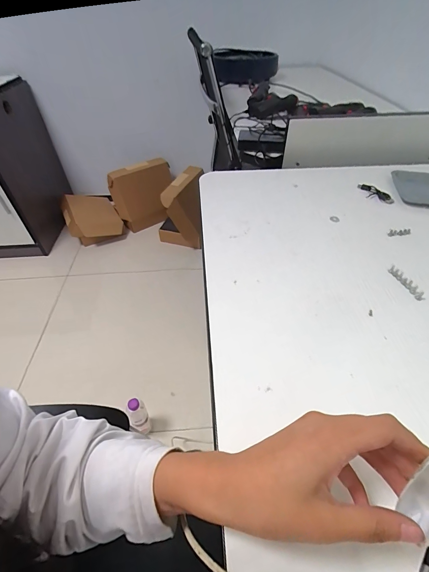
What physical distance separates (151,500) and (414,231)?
0.50 meters

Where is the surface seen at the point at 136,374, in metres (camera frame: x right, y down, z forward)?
(-0.506, 0.573, 1.793)

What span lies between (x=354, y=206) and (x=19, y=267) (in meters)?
1.60

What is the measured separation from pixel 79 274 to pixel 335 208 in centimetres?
130.4

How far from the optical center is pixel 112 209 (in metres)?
1.70

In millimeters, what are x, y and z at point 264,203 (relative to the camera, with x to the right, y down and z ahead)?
(91, -150, 501)

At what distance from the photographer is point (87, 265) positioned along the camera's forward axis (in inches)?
58.19

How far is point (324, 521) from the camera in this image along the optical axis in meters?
0.16

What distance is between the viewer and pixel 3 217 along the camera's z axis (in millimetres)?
1346

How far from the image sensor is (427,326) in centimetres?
32.0

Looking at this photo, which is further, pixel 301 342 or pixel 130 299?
pixel 130 299

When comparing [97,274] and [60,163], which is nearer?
[97,274]

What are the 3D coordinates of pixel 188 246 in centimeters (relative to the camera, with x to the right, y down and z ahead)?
(-14.6, -21.6, 153.8)

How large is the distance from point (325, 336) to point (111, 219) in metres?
1.50

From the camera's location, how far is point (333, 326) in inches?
12.90

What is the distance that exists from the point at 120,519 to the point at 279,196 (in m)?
0.51

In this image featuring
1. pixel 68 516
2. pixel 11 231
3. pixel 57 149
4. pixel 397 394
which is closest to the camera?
pixel 68 516

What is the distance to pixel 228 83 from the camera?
1078mm

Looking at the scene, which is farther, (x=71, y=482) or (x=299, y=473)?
(x=71, y=482)

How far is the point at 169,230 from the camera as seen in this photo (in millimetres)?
1534

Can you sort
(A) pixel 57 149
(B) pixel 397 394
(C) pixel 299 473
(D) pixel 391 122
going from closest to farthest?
(C) pixel 299 473
(B) pixel 397 394
(D) pixel 391 122
(A) pixel 57 149

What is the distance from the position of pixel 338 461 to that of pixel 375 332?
198mm

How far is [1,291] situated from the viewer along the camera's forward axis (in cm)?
145.7
